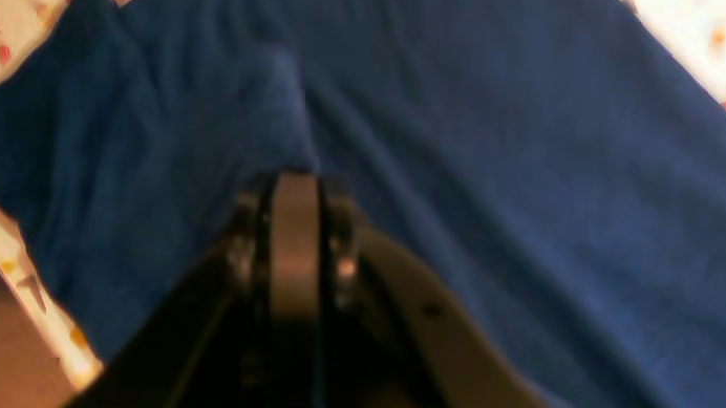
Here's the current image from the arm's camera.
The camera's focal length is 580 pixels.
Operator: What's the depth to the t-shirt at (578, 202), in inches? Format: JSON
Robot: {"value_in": 10.3}
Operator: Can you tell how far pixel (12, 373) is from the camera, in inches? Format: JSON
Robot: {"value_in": 39.1}
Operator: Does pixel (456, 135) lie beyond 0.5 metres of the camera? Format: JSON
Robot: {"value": false}
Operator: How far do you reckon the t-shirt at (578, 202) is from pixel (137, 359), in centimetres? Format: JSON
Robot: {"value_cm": 22.9}
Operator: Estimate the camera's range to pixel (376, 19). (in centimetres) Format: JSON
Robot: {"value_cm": 29.0}
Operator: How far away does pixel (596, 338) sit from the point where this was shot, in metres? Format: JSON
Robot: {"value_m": 0.249}
